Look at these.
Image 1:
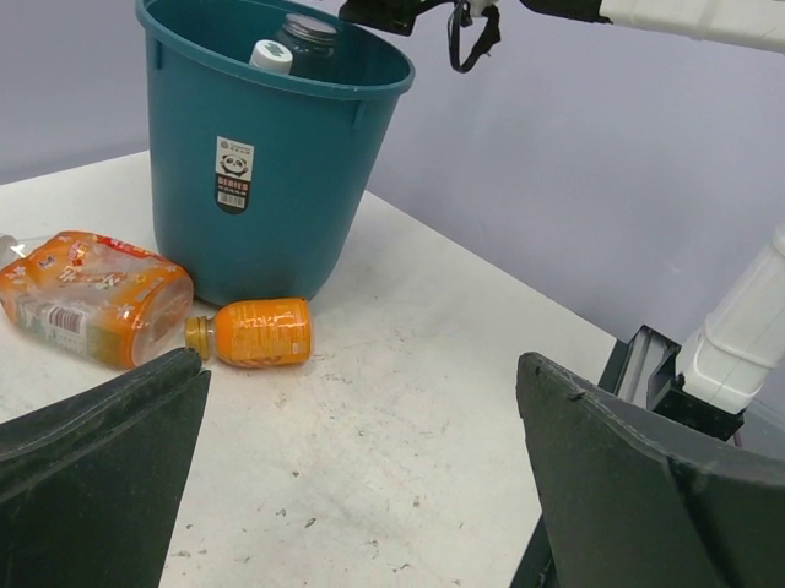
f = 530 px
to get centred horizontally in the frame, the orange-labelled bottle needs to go right.
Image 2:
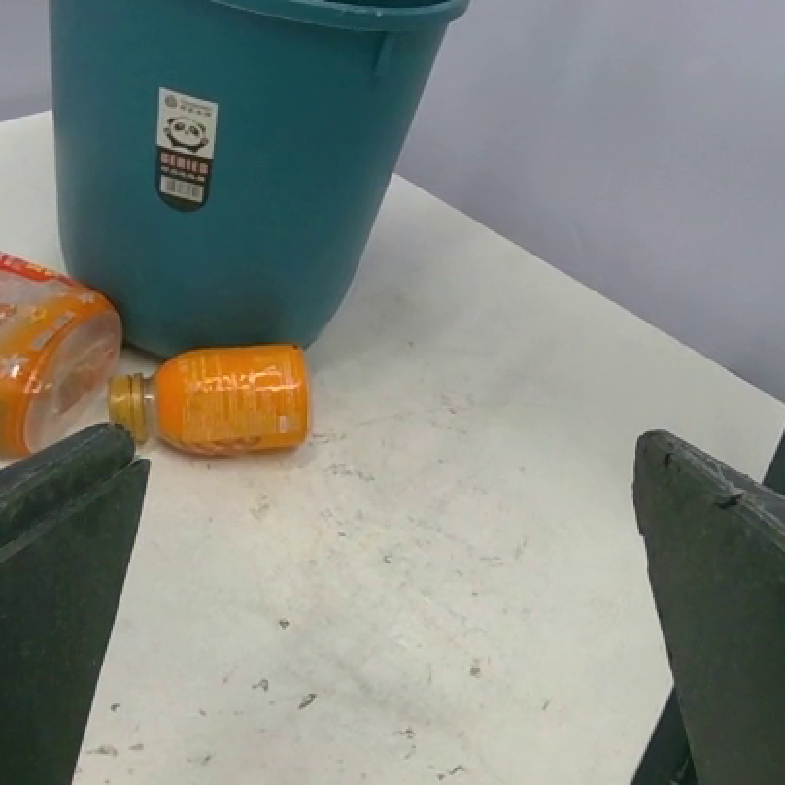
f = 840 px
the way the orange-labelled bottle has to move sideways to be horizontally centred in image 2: right.
